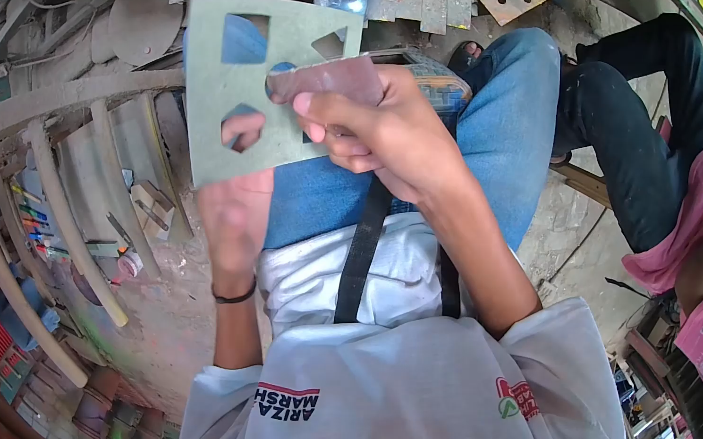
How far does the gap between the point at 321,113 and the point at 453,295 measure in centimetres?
22.9

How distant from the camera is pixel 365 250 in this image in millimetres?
277

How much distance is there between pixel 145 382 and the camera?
5.541 feet

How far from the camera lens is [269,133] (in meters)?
0.189

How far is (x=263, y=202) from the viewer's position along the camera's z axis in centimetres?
24.0

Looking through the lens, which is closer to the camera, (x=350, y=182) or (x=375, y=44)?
(x=350, y=182)

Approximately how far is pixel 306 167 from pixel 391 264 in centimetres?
12.9

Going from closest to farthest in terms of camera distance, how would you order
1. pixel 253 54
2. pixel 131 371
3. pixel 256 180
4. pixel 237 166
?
pixel 253 54
pixel 237 166
pixel 256 180
pixel 131 371

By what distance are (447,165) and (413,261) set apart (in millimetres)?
133

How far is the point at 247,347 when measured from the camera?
0.277 meters

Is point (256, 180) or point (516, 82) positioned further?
point (516, 82)

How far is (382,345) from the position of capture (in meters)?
0.246

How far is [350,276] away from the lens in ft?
0.898

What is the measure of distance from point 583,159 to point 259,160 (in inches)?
44.74

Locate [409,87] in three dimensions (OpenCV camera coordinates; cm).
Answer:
(3.5, -8.0, 16.1)

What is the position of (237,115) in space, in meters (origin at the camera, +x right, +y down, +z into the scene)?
(-0.070, -0.065, 0.161)

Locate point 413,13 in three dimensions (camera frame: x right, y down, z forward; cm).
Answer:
(11.7, -39.4, 44.3)

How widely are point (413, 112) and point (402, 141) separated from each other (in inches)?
0.83

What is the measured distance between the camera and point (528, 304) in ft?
0.766

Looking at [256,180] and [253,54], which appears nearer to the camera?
[253,54]

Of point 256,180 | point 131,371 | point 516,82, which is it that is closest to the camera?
point 256,180

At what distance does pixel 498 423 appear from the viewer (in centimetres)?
15.1

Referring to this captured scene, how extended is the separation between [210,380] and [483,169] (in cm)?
40.0
